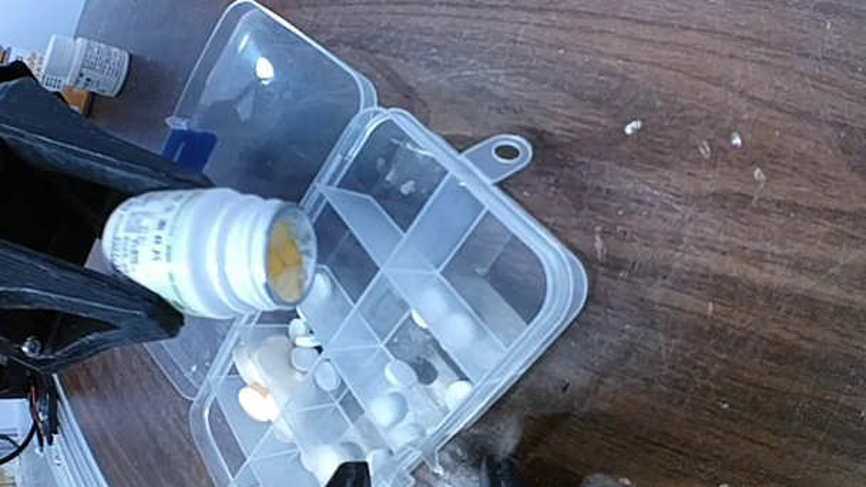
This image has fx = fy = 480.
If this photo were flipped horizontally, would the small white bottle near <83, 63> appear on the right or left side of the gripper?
Right

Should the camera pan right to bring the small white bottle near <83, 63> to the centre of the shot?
No

